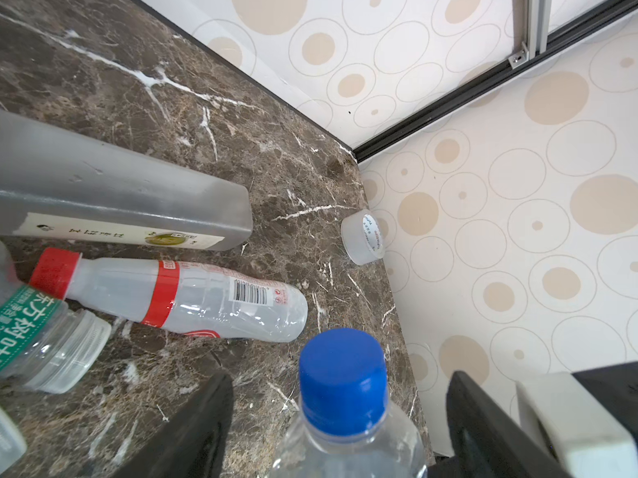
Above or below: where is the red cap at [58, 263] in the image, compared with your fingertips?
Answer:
above
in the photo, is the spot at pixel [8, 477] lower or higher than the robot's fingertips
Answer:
lower
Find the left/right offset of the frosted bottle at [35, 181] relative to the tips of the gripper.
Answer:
6.6 in to the left
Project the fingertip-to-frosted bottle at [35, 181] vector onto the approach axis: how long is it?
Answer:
3.5 in
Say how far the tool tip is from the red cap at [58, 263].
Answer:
7.5 in
